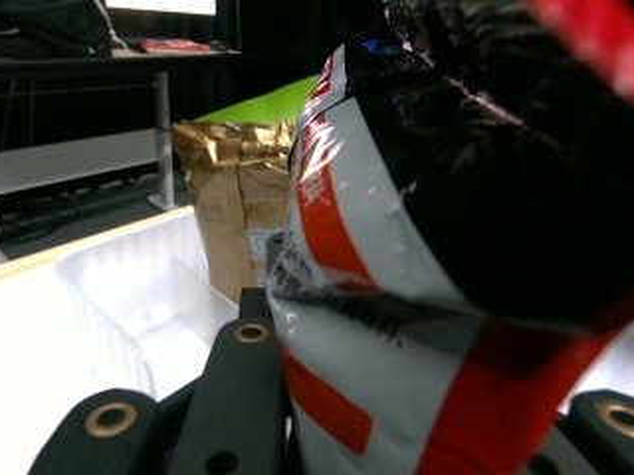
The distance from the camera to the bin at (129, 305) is 33.9cm.
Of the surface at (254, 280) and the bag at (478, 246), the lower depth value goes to the bag at (478, 246).
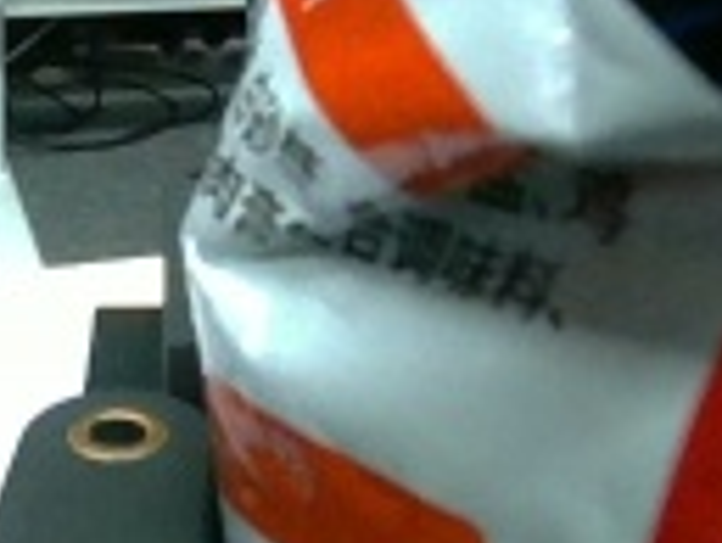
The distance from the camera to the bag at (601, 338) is 5.5cm.
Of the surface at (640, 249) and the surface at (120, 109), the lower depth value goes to the surface at (640, 249).
